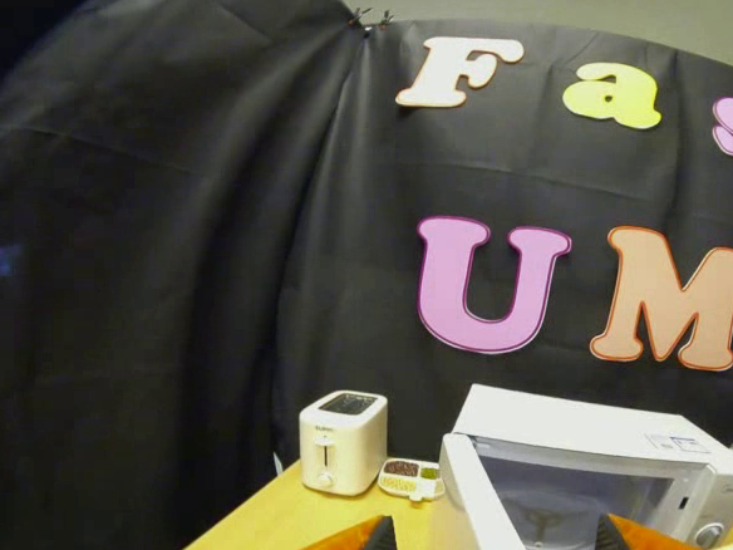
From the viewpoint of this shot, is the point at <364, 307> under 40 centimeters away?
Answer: no
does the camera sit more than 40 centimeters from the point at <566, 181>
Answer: yes
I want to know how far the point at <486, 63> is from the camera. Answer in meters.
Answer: 0.845 meters
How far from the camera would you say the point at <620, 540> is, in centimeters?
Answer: 8.7 centimeters
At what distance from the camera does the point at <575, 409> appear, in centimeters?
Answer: 49.5 centimeters
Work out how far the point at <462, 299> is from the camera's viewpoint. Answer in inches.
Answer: 31.1 inches
